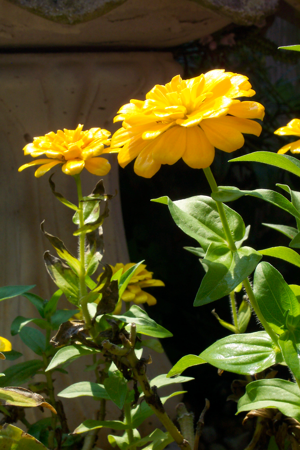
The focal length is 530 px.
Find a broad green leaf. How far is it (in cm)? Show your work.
Pixel: (204, 219)
Edges: (151, 201), (243, 234)
Size in pixels = sqrt((243 - 151)^2 + (234 - 201)^2) = 98 px
Actual size: about 5.8 cm
Distance = focal length * actual size / size in pixels = 530 * 5.8 / 98 = 31.4 cm
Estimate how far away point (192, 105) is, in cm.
28.1
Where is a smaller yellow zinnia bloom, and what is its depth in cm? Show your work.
Pixel: (70, 151)
Edges: (24, 154), (118, 149)
Size in pixels = sqrt((118 - 24)^2 + (154 - 149)^2) = 94 px
Actual size: about 5.8 cm
Distance = focal length * actual size / size in pixels = 530 * 5.8 / 94 = 32.7 cm
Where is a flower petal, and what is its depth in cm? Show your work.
Pixel: (198, 149)
Edges: (194, 126), (201, 168)
Size in pixels = sqrt((201 - 194)^2 + (168 - 126)^2) = 43 px
Actual size: about 2.1 cm
Distance = focal length * actual size / size in pixels = 530 * 2.1 / 43 = 25.9 cm
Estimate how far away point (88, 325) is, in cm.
35.0
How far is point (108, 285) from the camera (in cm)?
34.2
